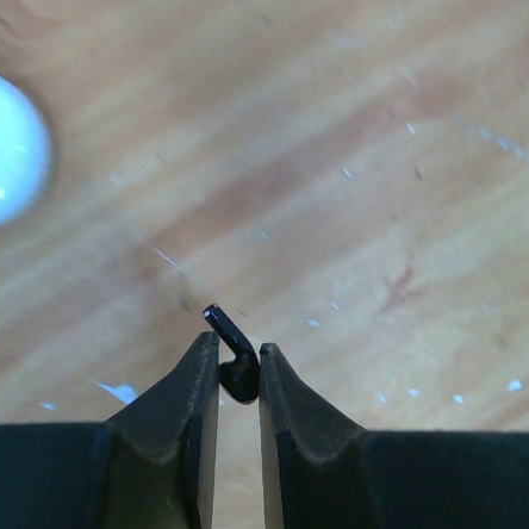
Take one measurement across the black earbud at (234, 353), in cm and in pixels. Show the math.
Physical size ≈ 2.9 cm
Opposite edges: (224, 312), (247, 405)
Size in pixels = sqrt((247 - 224)^2 + (405 - 312)^2) = 96 px
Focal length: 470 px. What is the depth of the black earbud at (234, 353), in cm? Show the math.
Distance = focal length * physical size / size in pixels = 470 * 2.9 / 96 = 14.2 cm
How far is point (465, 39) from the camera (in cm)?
17.0
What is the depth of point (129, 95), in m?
0.16
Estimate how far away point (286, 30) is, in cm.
16.2
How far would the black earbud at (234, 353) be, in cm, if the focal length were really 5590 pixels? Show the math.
Distance = focal length * physical size / size in pixels = 5590 * 2.9 / 96 = 168.9 cm
